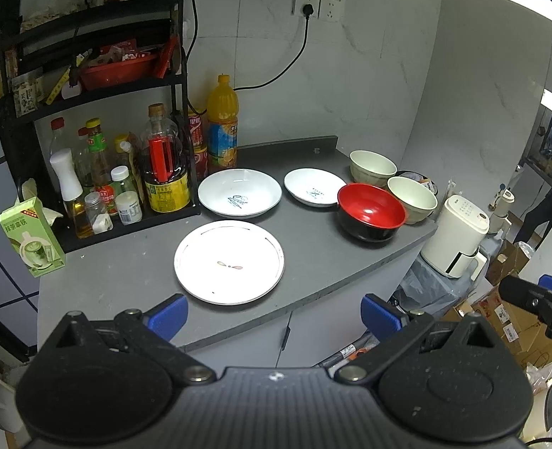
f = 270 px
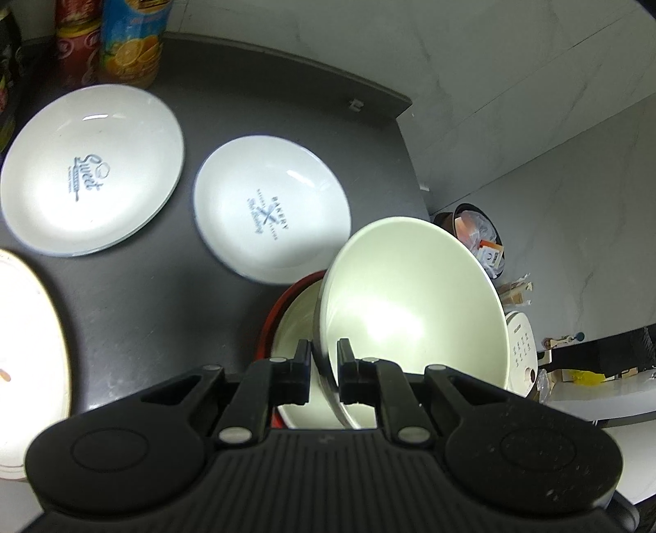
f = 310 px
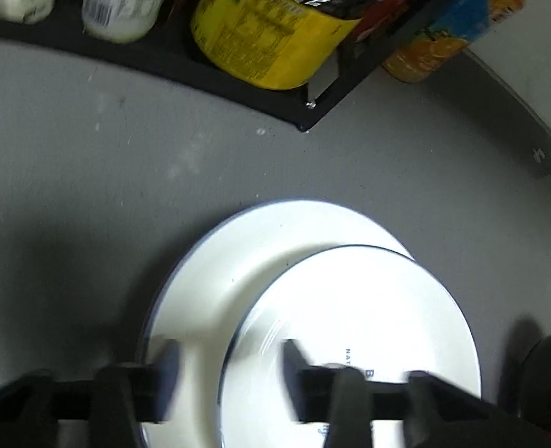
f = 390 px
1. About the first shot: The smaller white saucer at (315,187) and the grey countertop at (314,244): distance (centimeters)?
Around 22.1 centimetres
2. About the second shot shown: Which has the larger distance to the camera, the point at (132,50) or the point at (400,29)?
The point at (400,29)
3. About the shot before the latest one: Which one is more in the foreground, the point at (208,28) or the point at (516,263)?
The point at (208,28)
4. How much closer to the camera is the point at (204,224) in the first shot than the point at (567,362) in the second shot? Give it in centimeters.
32.1 centimetres
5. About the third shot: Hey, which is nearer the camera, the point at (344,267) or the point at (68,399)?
The point at (68,399)
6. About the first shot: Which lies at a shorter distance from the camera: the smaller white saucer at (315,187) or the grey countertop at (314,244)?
The grey countertop
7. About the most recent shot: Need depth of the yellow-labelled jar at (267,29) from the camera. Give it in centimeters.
Around 20.6 centimetres
